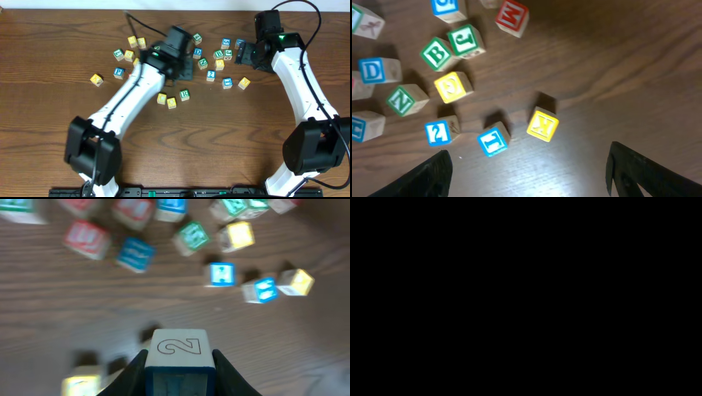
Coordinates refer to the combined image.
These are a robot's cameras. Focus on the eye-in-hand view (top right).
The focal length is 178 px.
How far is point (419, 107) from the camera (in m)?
0.241
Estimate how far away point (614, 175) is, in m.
0.091
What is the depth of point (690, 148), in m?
0.236
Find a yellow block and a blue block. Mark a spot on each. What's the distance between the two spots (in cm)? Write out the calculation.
Yellow block: at (452, 86), depth: about 21.2 cm
Blue block: at (493, 139), depth: about 21.7 cm
Gap in the image plane: about 8.0 cm
Depth gap = 21.7 - 21.2 = 0.5 cm
Total distance = sqrt(gap in the image plane^2 + depth gap^2) = sqrt(8.0^2 + 0.5^2) = 8.0 cm
